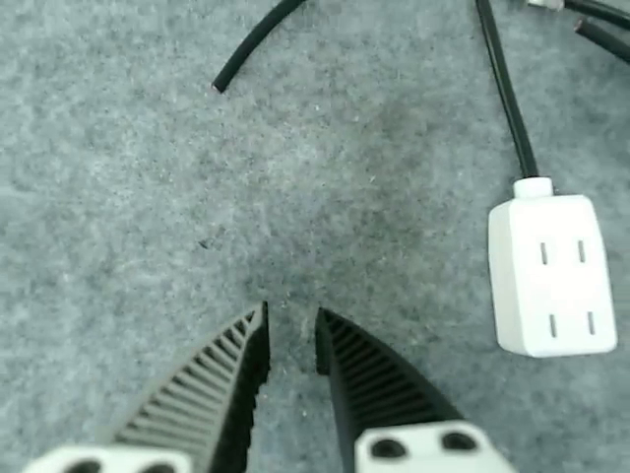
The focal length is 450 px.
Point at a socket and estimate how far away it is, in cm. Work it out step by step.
Pixel: (550, 271)
Edge pixels: (539, 178), (559, 355)
Apparent span = sqrt((559 - 539)^2 + (355 - 178)^2) = 178 px
Actual span ≈ 5.1 cm
Distance = focal length * actual span / apparent span = 450 * 5.1 / 178 = 12.9 cm
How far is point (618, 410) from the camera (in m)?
0.138
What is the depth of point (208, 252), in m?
0.140
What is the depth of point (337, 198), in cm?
14.4
